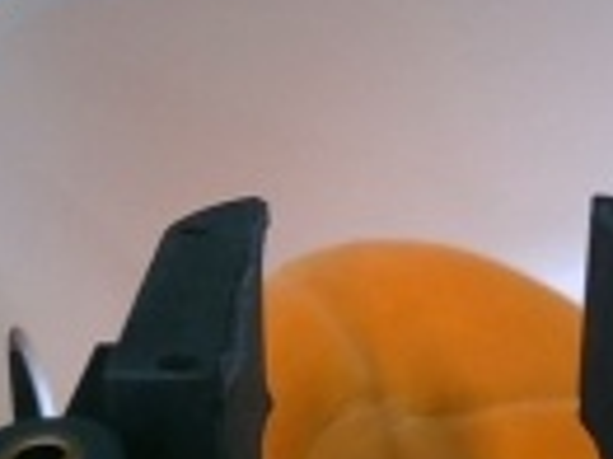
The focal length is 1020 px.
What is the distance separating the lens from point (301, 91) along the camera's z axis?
0.761ft

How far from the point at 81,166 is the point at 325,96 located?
57 mm

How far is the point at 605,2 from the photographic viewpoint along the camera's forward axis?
238 millimetres

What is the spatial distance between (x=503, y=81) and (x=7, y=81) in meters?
0.118

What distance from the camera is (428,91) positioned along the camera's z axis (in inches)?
9.59

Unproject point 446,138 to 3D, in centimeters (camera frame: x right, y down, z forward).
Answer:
(3.6, -2.3, 25.7)

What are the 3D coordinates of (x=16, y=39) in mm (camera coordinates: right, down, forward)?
(-54, -36, 193)

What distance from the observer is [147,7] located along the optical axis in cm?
20.2

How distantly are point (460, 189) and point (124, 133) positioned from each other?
0.096m

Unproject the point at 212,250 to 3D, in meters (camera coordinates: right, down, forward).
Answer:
(-0.008, 0.002, 0.094)

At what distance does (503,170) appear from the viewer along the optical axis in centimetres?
27.2

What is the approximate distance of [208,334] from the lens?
7.9 cm

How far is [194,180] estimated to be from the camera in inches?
9.45

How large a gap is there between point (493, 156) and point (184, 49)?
0.094m

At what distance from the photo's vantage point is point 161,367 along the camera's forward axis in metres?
0.075

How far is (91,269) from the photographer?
23.7 cm
